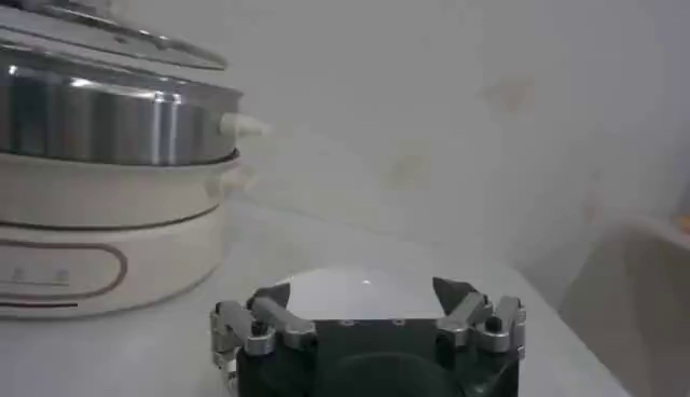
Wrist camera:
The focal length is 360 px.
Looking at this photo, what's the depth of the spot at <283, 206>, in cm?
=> roughly 73.3 cm
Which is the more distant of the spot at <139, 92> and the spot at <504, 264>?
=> the spot at <504, 264>
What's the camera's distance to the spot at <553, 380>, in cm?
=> roughly 38.5 cm
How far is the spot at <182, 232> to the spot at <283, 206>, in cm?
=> roughly 38.0 cm
